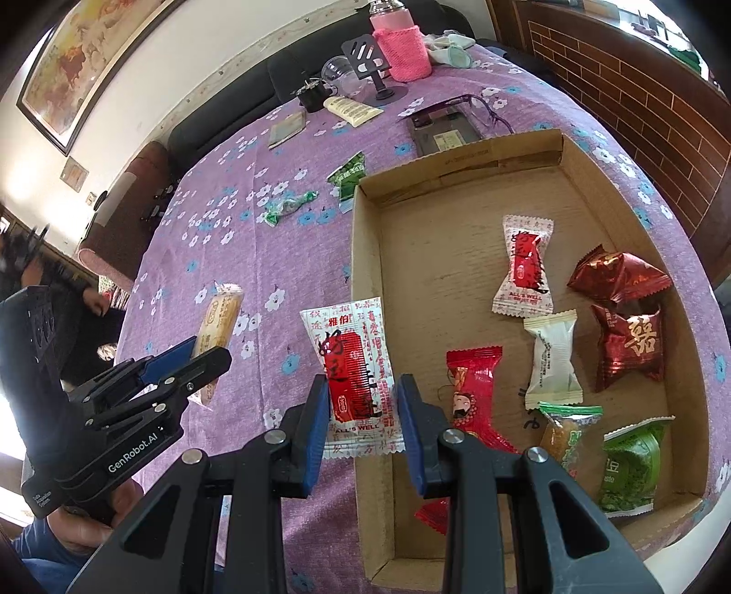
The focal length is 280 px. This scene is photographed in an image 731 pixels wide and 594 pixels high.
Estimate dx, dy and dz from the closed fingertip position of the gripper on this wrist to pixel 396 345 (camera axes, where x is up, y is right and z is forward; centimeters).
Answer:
(1.1, 2.1, 6.8)

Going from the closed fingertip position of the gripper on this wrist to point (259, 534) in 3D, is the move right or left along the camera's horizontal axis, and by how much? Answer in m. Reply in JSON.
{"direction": "left", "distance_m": 0.023}

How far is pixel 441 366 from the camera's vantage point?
17.6cm

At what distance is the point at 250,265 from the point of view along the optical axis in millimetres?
318

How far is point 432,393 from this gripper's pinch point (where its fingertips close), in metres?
0.06

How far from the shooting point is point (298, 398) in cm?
21.7

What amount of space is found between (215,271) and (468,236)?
12.59 inches

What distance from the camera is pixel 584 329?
0.454 ft

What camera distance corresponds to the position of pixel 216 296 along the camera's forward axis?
0.19 m

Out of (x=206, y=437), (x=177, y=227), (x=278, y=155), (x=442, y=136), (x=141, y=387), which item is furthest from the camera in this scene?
(x=177, y=227)

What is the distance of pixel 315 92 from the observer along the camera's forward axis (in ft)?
1.41

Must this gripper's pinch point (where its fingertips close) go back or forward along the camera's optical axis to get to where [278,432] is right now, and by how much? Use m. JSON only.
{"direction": "back", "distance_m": 0.049}

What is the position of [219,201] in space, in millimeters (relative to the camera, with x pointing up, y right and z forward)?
(199, -268, 443)

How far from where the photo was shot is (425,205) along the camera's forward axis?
239mm

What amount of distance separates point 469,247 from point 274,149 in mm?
428

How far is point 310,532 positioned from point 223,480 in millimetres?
154

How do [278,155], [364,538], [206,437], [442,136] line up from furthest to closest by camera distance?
[278,155] > [442,136] > [206,437] > [364,538]

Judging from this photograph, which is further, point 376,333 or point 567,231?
point 567,231

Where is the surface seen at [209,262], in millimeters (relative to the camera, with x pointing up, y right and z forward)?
(68, -227, 366)

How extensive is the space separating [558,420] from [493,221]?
0.16 meters

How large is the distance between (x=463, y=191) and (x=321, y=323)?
0.19m

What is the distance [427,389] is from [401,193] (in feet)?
0.57

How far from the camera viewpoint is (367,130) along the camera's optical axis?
1.126 feet

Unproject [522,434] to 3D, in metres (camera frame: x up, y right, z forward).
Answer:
(-0.073, 0.092, 0.132)

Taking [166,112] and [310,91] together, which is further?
[166,112]

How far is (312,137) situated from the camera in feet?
1.32

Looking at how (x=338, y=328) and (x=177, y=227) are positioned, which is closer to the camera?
(x=338, y=328)
